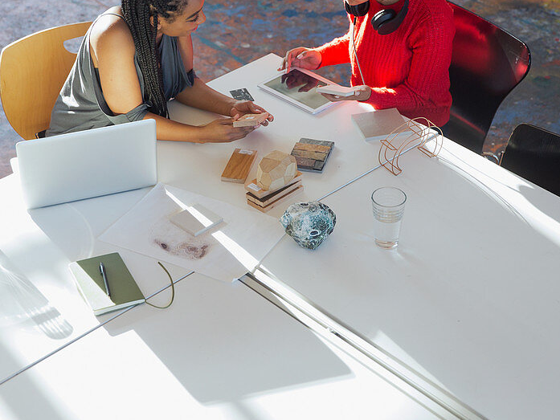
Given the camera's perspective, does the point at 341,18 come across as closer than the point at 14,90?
No

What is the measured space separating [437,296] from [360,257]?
0.23m

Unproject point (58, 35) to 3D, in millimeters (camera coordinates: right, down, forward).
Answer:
(-802, -630, 2661)

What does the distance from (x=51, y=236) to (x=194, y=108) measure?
78cm

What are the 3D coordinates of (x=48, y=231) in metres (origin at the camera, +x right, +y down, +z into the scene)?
(-0.64, 0.06, 2.05)

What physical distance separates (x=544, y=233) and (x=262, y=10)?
3.22m

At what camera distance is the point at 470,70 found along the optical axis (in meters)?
2.67

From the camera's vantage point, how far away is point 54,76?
2.73 m

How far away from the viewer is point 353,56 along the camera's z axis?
9.26 feet

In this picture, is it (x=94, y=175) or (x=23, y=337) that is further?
(x=94, y=175)

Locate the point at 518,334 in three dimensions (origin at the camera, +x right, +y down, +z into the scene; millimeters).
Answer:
(555, 289, 1742)

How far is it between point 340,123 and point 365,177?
0.31 m

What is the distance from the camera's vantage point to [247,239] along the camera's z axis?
79.0 inches

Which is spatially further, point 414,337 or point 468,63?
point 468,63

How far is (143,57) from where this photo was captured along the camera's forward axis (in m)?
2.41

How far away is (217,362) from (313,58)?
1469mm

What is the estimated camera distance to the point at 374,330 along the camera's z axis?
1753 millimetres

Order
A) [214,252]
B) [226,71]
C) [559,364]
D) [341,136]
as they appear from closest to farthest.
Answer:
[559,364] → [214,252] → [341,136] → [226,71]

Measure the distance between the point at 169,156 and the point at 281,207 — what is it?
1.47ft

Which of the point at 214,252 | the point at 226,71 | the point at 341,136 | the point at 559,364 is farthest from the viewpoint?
the point at 226,71

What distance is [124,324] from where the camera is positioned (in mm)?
1788

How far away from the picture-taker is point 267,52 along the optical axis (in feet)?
14.5

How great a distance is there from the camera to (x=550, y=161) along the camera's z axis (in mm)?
2340
